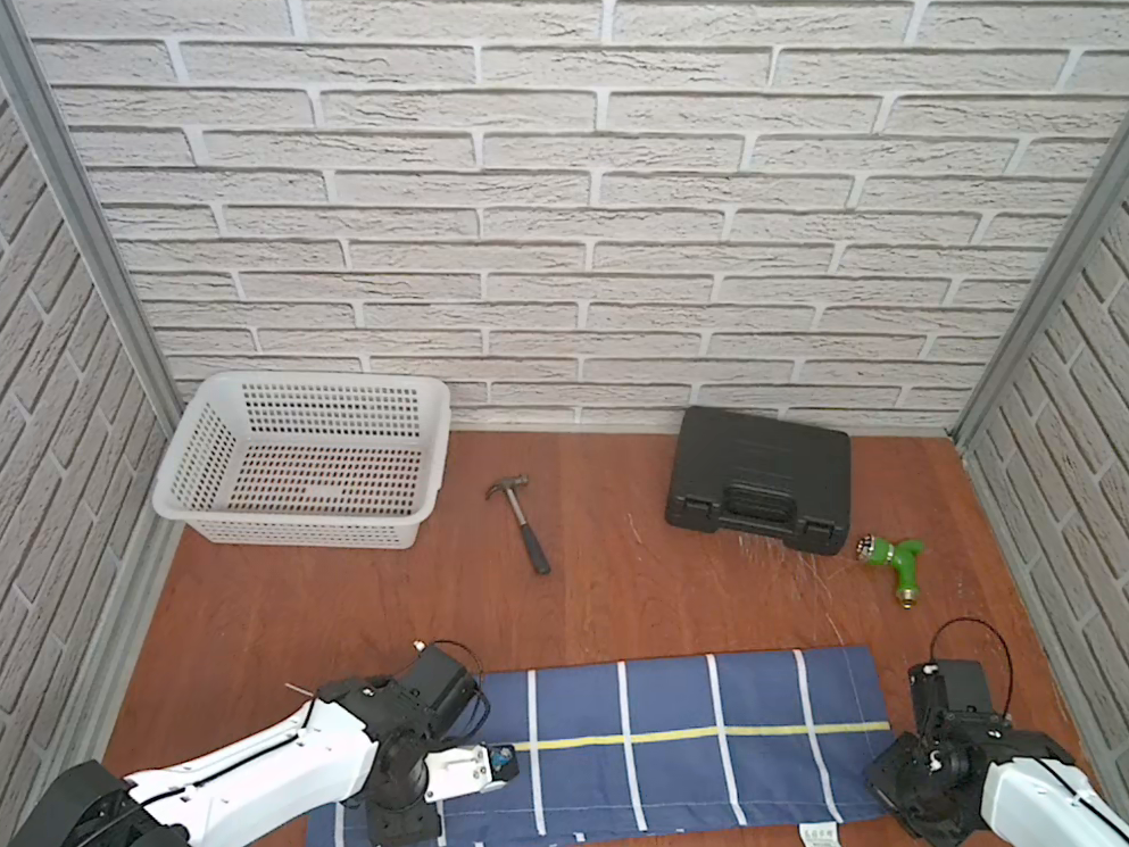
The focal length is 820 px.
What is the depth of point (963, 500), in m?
1.160
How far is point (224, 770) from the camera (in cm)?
51.0
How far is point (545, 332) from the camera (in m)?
1.143
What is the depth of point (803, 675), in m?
0.962
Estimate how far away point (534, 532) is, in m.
1.115
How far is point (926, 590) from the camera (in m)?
1.055
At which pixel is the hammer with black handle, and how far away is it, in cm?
(511, 486), 115.0 cm
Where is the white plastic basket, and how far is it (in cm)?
(276, 457), 119.0 cm
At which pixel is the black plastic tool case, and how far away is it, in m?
(739, 475), 1.114 m
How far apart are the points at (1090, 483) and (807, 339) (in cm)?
38.9
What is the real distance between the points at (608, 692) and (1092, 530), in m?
0.618
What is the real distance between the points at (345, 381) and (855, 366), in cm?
73.1
